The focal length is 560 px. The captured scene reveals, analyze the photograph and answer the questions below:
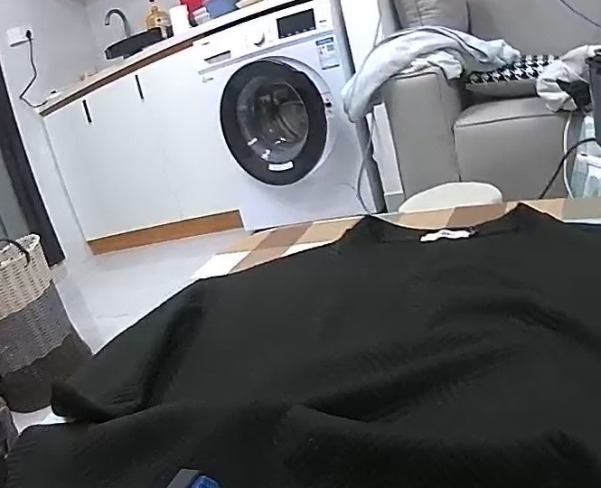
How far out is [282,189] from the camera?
2.39 meters

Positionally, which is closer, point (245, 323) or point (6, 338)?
point (245, 323)

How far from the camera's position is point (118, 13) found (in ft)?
10.58

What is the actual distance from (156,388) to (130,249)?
106.99 inches

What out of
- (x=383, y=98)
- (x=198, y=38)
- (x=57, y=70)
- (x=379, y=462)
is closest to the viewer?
(x=379, y=462)

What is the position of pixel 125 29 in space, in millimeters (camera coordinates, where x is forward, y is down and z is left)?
(3245, -1364, 1180)

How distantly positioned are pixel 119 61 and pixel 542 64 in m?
2.09

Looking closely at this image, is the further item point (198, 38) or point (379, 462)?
point (198, 38)

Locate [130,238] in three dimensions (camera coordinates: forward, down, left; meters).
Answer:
(3.094, -0.056, 0.986)

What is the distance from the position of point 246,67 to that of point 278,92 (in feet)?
0.57

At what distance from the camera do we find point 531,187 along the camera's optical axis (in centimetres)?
166.5

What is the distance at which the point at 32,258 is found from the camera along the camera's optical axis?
156.1 cm

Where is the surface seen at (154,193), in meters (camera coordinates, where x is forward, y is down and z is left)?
(2.872, -0.275, 0.780)

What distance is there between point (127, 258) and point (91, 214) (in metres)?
0.50

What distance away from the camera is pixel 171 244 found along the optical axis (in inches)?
111.96

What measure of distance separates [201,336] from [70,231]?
3.06m

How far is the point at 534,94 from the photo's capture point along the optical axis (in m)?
1.78

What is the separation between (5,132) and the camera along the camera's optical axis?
2884 mm

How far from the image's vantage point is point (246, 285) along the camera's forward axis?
58.7cm

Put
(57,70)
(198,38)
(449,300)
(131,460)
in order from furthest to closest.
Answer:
(57,70)
(198,38)
(449,300)
(131,460)

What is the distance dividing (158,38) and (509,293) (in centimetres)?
261.2

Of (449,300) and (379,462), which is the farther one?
(449,300)

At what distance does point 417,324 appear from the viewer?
0.43 metres
